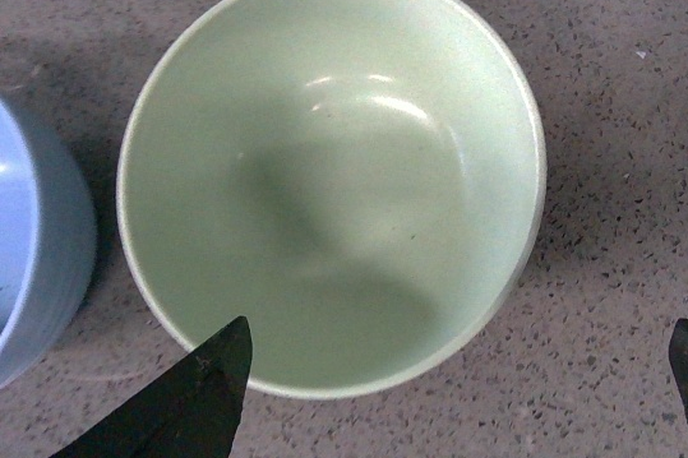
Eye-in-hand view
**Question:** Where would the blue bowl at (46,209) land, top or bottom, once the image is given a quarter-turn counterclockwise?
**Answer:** Bottom

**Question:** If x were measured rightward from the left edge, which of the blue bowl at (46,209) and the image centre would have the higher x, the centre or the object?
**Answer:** The centre

